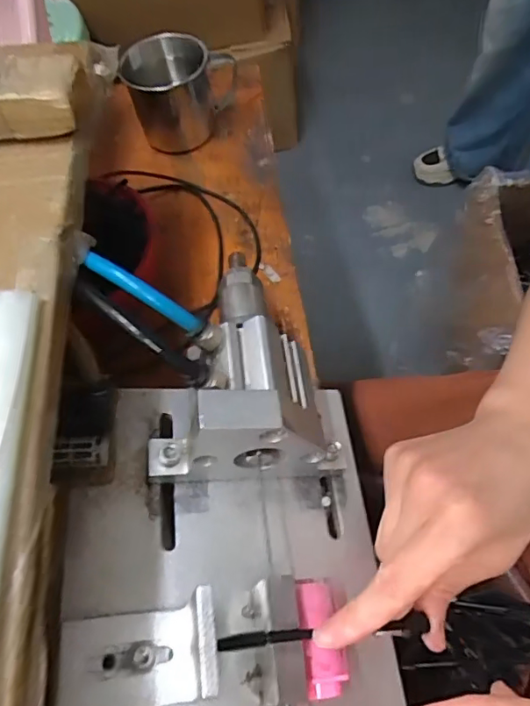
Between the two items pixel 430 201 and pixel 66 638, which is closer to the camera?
pixel 66 638

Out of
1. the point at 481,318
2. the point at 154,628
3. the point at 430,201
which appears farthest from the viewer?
the point at 430,201

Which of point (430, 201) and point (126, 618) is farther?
point (430, 201)

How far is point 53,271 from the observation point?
23.6cm

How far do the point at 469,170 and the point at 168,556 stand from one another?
4.579 feet

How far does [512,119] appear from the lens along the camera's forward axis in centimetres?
121.9

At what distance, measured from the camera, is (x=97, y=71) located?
0.325 metres

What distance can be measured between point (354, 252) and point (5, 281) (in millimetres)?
1229

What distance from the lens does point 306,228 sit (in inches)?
57.30

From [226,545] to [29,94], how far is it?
24.5 centimetres

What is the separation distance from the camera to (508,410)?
0.855 ft

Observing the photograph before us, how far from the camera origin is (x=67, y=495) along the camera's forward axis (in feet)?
0.871

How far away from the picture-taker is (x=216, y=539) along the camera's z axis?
0.897 ft

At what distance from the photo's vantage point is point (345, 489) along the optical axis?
0.999ft

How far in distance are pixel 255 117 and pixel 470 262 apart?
1.317 ft

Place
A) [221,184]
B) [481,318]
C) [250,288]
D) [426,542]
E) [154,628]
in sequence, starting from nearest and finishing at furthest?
[426,542]
[154,628]
[250,288]
[221,184]
[481,318]

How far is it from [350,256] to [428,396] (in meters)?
0.947

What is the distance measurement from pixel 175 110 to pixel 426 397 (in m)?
0.343

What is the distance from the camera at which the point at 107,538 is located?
263 mm

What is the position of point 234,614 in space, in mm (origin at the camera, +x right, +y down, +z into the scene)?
(-15, 127, 258)

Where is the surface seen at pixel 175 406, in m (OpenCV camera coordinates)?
(-0.052, 0.031, 0.308)

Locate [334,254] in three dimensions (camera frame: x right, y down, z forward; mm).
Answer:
(182, -255, 1382)

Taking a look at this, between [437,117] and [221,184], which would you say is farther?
[437,117]
